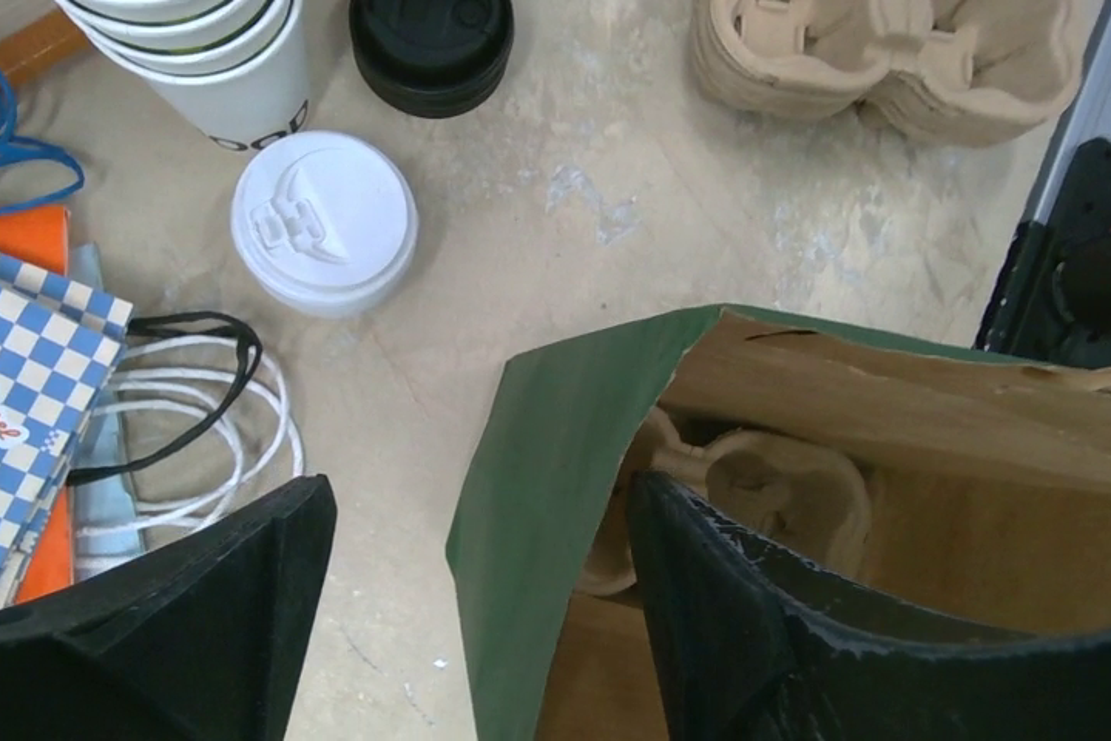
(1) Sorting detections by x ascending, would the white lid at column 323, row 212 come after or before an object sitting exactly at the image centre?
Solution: before
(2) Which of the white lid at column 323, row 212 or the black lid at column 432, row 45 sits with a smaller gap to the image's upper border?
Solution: the black lid
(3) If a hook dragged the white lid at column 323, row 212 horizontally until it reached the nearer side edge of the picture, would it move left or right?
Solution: left
